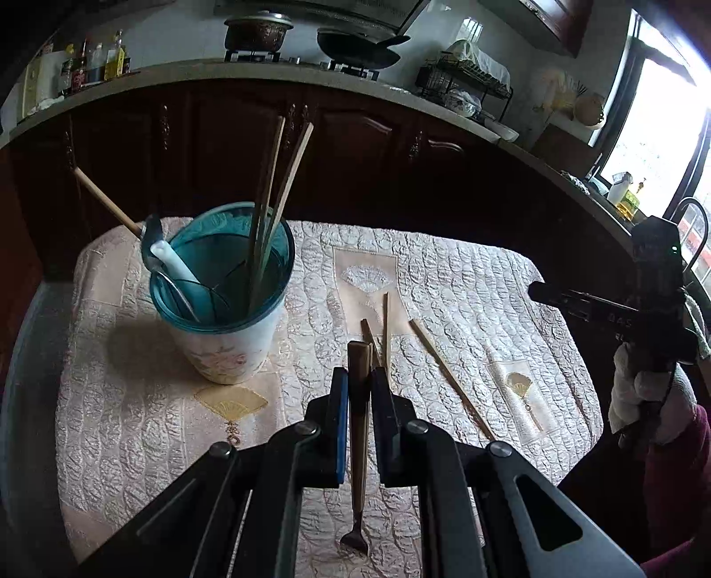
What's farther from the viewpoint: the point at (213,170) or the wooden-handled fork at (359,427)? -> Looks like the point at (213,170).
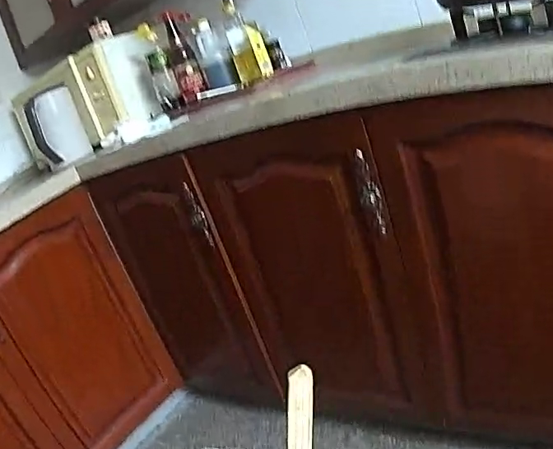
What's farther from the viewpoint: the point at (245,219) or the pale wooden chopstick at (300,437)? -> Looks like the point at (245,219).
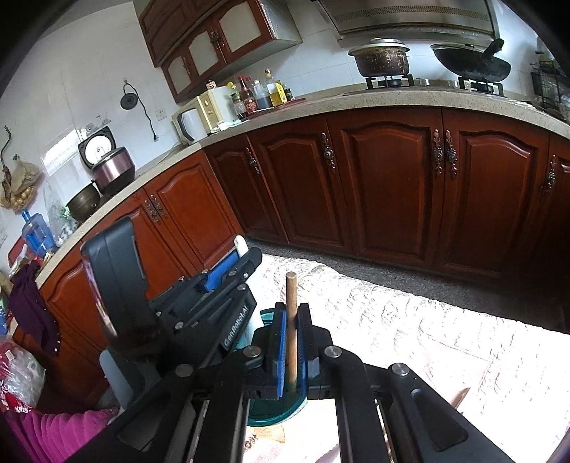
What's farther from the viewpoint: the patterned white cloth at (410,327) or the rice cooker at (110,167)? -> Looks like the rice cooker.
